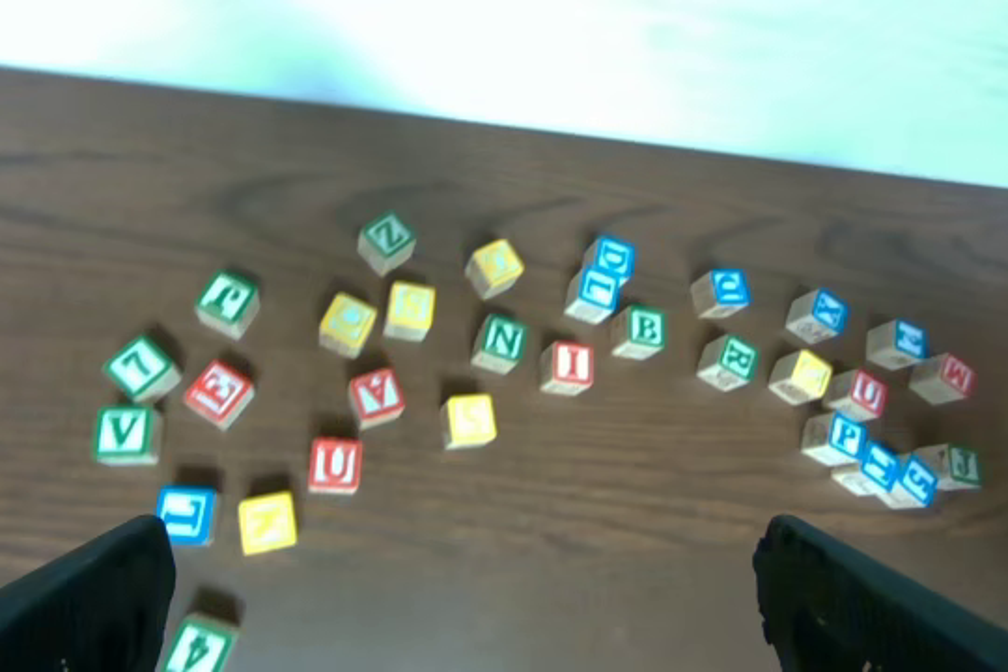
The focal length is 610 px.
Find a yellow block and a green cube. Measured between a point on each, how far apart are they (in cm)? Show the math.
Yellow block: at (266, 512), depth ≈ 35.8 cm
Green cube: at (129, 422), depth ≈ 35.8 cm
Difference in the image plane ≈ 9.7 cm
Depth difference = 35.8 − 35.8 = 0.0 cm
Straight-line distance = √(difference in the image plane² + depth difference²) = √(9.7² + 0.0²) = 9.7 cm
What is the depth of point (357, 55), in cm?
45.1
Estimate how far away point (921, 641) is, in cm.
6.3
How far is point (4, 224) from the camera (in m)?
0.408
